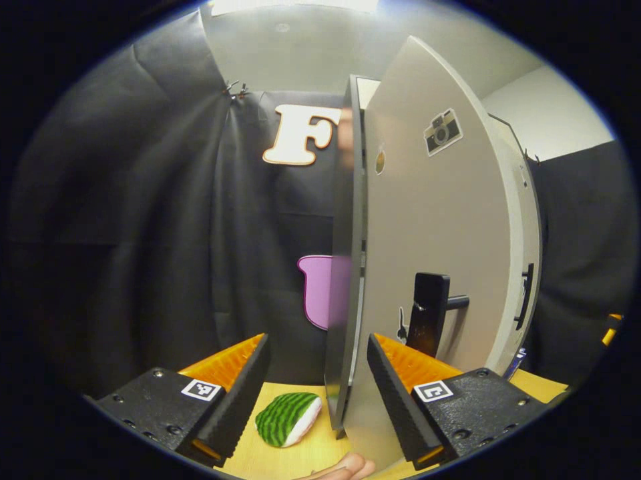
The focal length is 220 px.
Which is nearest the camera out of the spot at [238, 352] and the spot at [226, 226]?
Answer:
the spot at [238, 352]
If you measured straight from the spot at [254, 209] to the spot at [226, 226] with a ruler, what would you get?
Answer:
0.110 meters
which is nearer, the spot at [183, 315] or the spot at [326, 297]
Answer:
the spot at [183, 315]
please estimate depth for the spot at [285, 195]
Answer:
0.669 meters
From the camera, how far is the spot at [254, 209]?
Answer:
0.664 meters
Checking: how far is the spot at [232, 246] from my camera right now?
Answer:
0.650 meters
